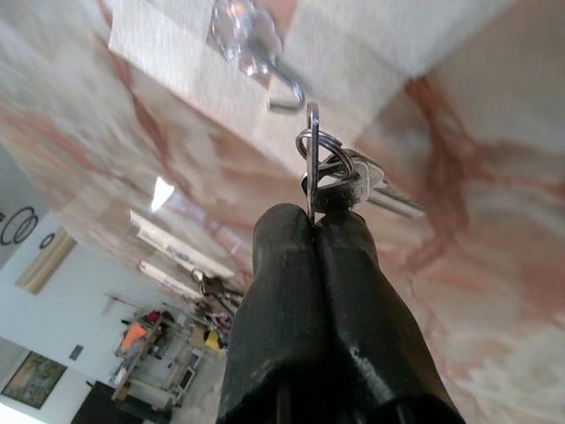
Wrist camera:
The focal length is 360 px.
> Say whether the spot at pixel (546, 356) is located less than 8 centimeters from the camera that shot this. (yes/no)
No
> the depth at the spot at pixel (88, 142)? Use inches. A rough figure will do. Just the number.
10
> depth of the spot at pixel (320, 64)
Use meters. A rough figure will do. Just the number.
0.10
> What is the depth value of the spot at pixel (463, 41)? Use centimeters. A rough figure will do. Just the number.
8
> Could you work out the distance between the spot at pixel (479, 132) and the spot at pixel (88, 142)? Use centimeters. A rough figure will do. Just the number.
25
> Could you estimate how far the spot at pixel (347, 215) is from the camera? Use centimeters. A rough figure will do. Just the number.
10
